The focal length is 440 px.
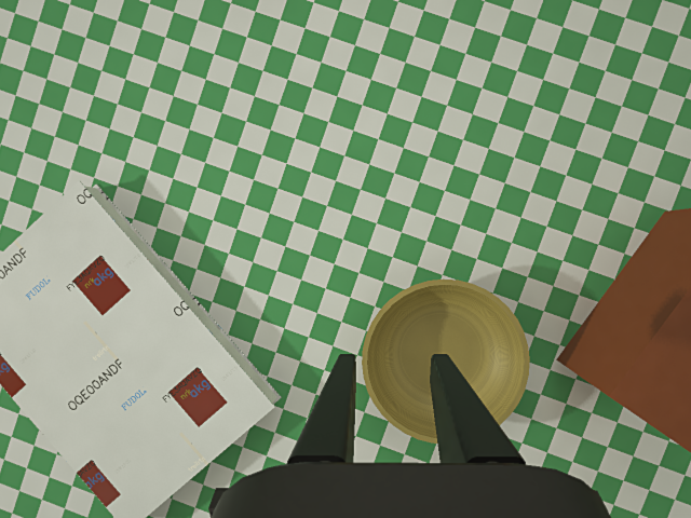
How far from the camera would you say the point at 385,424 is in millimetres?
267

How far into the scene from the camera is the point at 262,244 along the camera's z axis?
27.0 cm

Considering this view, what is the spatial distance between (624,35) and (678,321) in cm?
16.6

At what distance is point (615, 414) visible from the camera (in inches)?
9.97

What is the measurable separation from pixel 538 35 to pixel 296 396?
0.257 m

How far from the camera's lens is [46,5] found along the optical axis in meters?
0.278

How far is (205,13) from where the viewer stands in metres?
0.268

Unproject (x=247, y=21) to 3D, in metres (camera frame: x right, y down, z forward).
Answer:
(-0.058, -0.142, 0.266)

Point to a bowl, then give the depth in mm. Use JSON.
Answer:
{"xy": [452, 331], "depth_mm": 257}

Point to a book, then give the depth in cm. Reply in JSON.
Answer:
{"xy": [109, 353], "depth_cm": 26.5}

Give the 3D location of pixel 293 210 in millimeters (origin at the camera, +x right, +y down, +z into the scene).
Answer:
(-31, -29, 268)

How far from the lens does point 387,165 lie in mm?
261

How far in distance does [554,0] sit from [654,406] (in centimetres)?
22.3

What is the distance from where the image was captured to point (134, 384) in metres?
0.264

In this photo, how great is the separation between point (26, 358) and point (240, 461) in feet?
0.461

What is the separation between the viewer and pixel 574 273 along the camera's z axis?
25.3 cm
